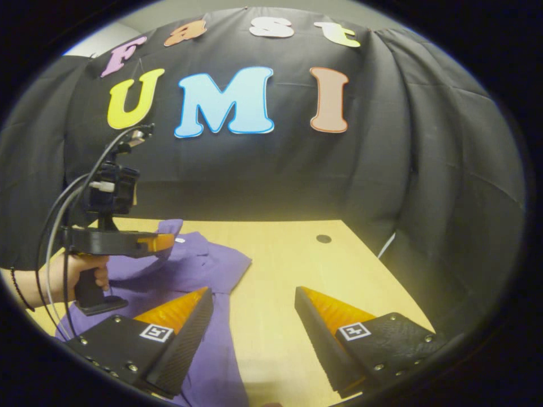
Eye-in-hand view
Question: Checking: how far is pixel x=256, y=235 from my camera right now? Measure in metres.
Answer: around 0.542 metres

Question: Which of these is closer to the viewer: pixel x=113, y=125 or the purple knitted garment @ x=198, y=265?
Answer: the purple knitted garment @ x=198, y=265

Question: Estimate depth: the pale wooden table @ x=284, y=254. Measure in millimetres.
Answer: around 458 millimetres

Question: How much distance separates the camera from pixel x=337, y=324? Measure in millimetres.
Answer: around 79 millimetres

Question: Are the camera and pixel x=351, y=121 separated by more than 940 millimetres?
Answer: no

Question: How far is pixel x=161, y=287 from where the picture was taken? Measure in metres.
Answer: around 0.284 metres

